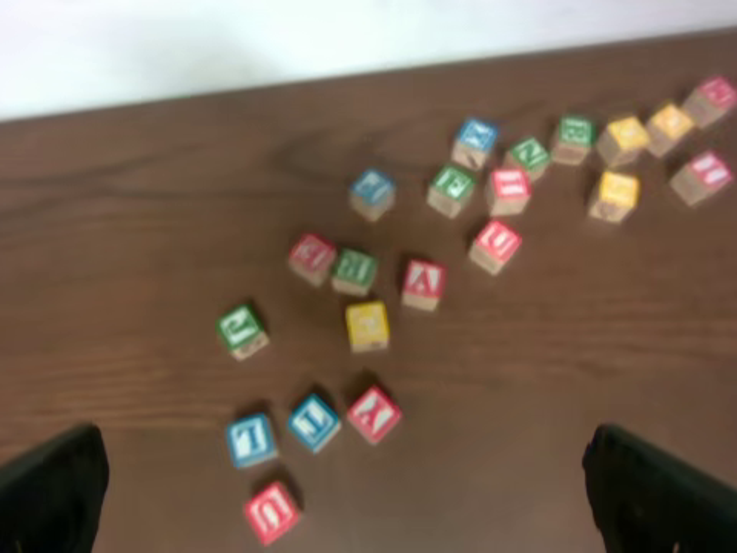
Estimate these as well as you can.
Query: For my depth test, please say which of the point at (26, 129) and the point at (82, 413) is the farther object.
Result: the point at (26, 129)
Query: nearer the camera? the point at (404, 217) or the point at (621, 530)
Result: the point at (621, 530)
Query: What distance is the point at (69, 114) from the camera at in inches?
Result: 20.6 inches
Query: Need to know the nearer one: the point at (708, 524) or the point at (582, 424).
Result: the point at (708, 524)
